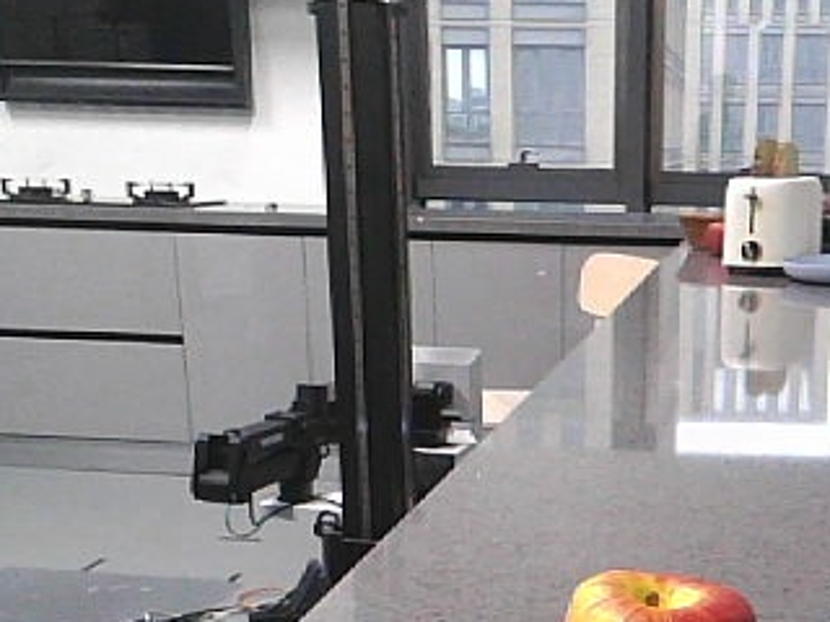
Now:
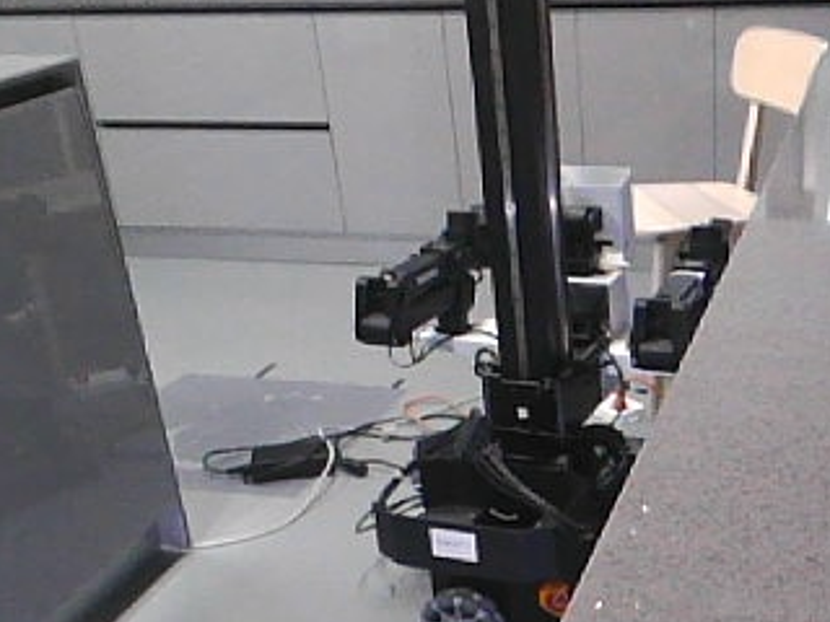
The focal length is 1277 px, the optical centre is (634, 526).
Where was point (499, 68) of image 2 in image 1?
[355, 232]
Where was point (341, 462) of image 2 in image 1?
out of view
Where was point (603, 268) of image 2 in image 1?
[450, 441]
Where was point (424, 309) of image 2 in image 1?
[266, 473]
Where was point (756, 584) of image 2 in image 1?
[586, 515]
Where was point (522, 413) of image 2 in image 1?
hidden
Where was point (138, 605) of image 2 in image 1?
out of view
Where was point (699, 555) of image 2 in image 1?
[530, 500]
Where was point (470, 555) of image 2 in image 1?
out of view
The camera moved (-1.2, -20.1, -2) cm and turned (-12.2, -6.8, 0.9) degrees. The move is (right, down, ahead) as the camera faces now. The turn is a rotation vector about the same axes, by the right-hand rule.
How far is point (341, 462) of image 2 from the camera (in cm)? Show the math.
In image 1: out of view, so can't triangulate
Estimated depth ≈ 296.8 cm
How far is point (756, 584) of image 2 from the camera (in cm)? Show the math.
In image 1: (586, 515)
Lens distortion: small
Without the rotation = (586, 515) rotated by (12.2, 6.8, -0.9) degrees = (737, 237)
Disparity in y = 237 - 584 = -347 px
Pixels from centre = 237 - 526 = -289 px
Depth = (focal length × move down - pixels from centre × move ahead) / disparity = (1277 × (-20.1) - (-289) × (-2)) / (-347) = (-25667.7 - 578) / (-347) = -26245.7 / (-347) = 75.6 cm
